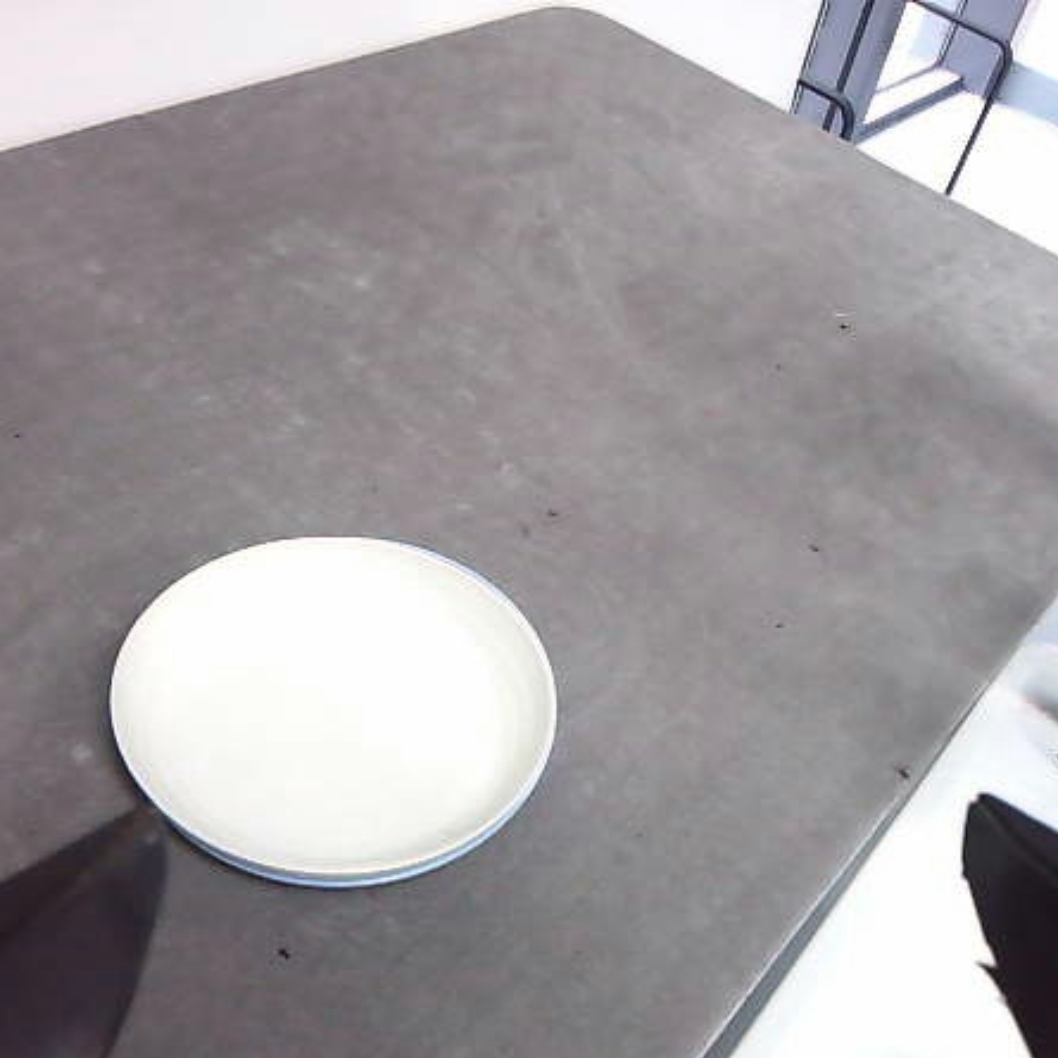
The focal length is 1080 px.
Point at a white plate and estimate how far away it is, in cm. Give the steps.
Position in the image: (331, 704)
Edge pixels: (110, 713), (557, 713)
Apparent span = 557 - 110 = 447 px
Actual span ≈ 21.0 cm
Depth = focal length * actual span / apparent span = 1080 * 21.0 / 447 = 50.7 cm
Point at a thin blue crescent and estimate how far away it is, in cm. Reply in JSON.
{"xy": [505, 819], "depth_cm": 50.6}
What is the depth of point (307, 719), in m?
0.528
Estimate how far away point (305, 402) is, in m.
0.688
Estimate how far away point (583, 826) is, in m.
0.516
